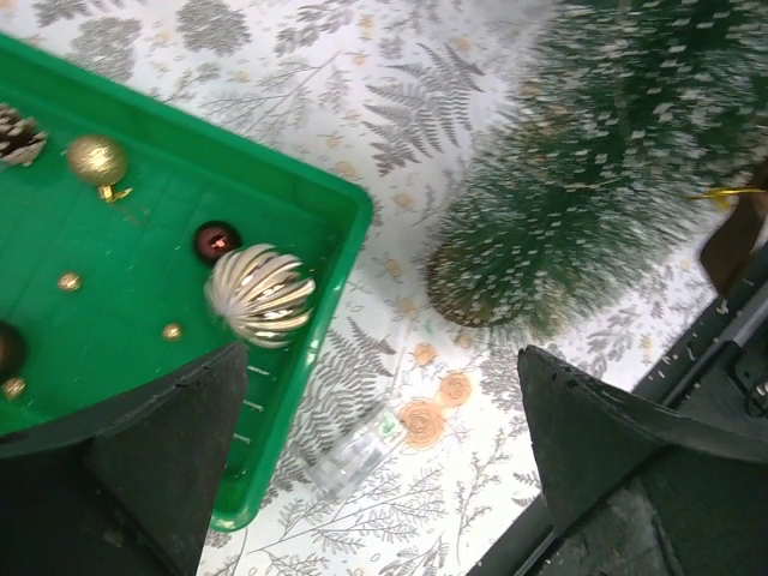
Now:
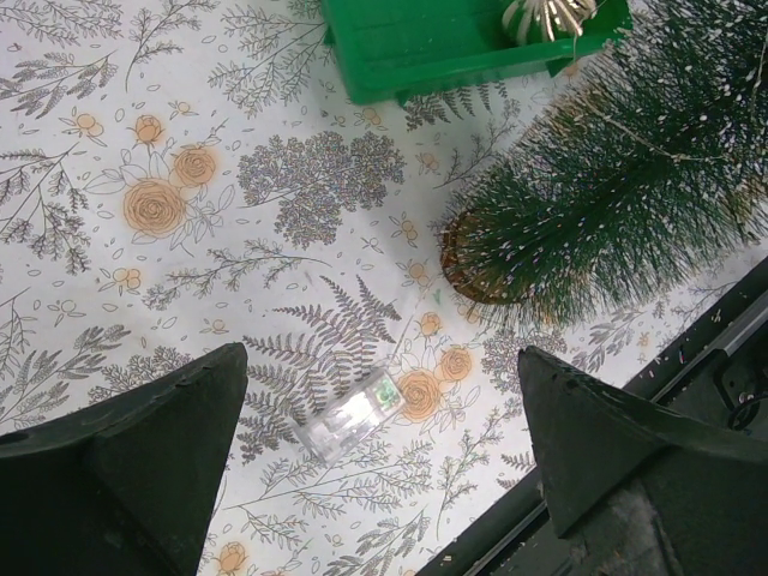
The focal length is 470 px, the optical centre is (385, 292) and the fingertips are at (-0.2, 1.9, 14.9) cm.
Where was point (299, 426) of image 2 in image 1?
[309, 466]
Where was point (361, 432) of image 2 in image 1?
[368, 465]
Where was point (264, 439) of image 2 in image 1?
[278, 483]
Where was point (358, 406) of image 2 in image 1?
[362, 440]
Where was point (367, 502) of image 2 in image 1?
[384, 533]
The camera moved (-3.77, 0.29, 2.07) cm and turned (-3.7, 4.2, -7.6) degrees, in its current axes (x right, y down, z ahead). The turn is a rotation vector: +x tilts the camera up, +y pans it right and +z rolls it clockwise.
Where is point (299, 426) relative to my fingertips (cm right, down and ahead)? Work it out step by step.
Match in image 1: (309, 466)
Lens distortion: small
Corrected for the turn = (309, 466) rotated by (3.7, -4.2, 7.6) degrees = (255, 421)
Parallax in x = 255 - 299 = -44 px
Pixels from centre = 255 - 385 = -130 px
Depth = (focal length · move right - pixels from centre · move ahead) / parallax = (470 · (-3.77) - (-130) · 2.07) / (-44) = (-1771.9 - (-269.1)) / (-44) = -1502.8 / (-44) = 34.2 cm
Right of the camera = (x - centre x) · depth / focal length = (299 - 385) · 34.2 / 470 = -6.3 cm
Down from the camera = (y - centre y) · depth / focal length = (426 - 292) · 34.2 / 470 = 9.8 cm
Offset = (right, down, depth) - fingertips = (-6.3, 9.8, 34.2) - (-0.2, 1.9, 14.9) = (-6.1, 7.9, 19.3) cm
Is that point where the fingertips would close? no
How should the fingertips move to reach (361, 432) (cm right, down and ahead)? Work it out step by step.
Match in image 1: (368, 465)
Lens distortion: small
Corrected for the turn = (368, 465) rotated by (3.7, -4.2, 7.6) degrees = (314, 426)
Parallax in x = 314 - 361 = -47 px
Pixels from centre = 314 - 385 = -71 px
Depth = (focal length · move right - pixels from centre · move ahead) / parallax = (470 · (-3.77) - (-71) · 2.07) / (-47) = (-1771.9 - (-146.97)) / (-47) = -1624.93 / (-47) = 34.6 cm
Right of the camera = (x - centre x) · depth / focal length = (361 - 385) · 34.6 / 470 = -1.8 cm
Down from the camera = (y - centre y) · depth / focal length = (432 - 292) · 34.6 / 470 = 10.3 cm
Offset = (right, down, depth) - fingertips = (-1.8, 10.3, 34.6) - (-0.2, 1.9, 14.9) = (-1.6, 8.4, 19.7) cm
Is that point where the fingertips would close? no
